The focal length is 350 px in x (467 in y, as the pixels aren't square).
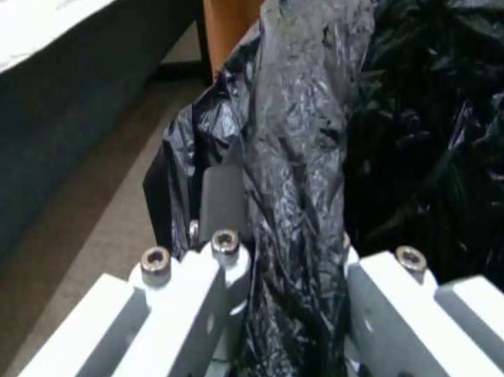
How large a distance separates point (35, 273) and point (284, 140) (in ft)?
2.151

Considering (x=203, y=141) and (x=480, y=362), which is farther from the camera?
(x=203, y=141)

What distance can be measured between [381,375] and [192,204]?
7.7cm

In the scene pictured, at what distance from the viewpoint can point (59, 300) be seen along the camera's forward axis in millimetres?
556

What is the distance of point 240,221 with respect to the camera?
0.346 feet

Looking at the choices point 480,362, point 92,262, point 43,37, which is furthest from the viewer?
point 92,262

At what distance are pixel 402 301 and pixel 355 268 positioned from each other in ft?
0.049

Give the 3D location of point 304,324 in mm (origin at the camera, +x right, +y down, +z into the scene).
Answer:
(13, 26, 93)

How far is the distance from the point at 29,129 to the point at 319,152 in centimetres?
38.4

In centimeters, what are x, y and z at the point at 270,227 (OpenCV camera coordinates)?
(0.5, 0.8, 9.6)

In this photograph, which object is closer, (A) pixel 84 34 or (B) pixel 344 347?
(B) pixel 344 347

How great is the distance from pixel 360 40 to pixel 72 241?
2.202 ft

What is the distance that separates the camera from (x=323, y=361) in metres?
0.092

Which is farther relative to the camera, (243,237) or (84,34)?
(84,34)

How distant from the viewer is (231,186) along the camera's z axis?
0.114 m

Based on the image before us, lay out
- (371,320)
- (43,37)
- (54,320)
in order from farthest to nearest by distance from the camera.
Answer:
(54,320)
(43,37)
(371,320)

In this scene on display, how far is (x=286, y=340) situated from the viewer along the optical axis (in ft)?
0.304

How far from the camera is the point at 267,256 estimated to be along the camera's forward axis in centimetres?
9.6

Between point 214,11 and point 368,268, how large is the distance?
0.648 meters

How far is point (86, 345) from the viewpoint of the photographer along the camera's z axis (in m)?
0.069

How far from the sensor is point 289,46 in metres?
0.112

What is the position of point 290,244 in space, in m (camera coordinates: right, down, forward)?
(0.010, 0.011, 0.094)

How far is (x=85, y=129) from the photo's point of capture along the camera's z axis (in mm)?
470
